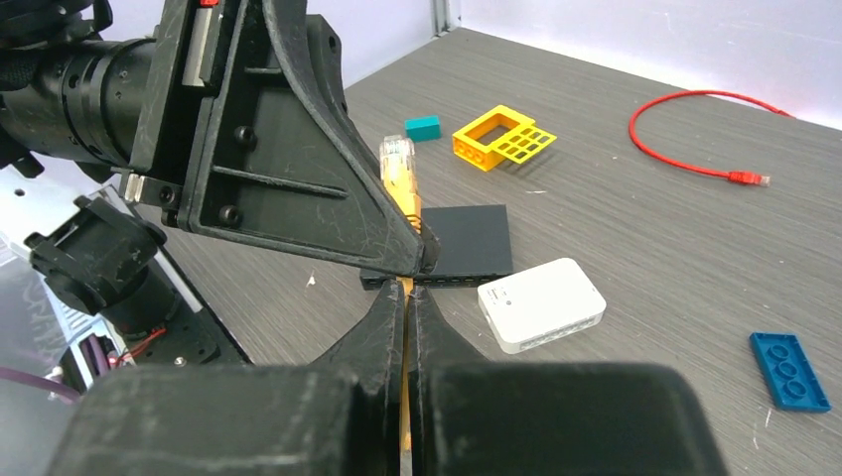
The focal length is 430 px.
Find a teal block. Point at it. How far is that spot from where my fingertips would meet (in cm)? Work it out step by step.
Where the fingertips would meet: at (407, 295), depth ≈ 14.9 cm
Teal block: at (422, 128), depth ≈ 62.1 cm
Ahead = object depth − fingertip depth = 62.1 − 14.9 = 47.2 cm
Right of the fingertips ≈ 1.2 cm
Down from the fingertips ≈ -18.5 cm
Distance = √(ahead² + right² + down²) = √(47.2² + 1.2² + (-18.5)²) = 50.7 cm
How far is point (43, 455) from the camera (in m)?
0.379
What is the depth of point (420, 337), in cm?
9.5
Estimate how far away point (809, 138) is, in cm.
53.7
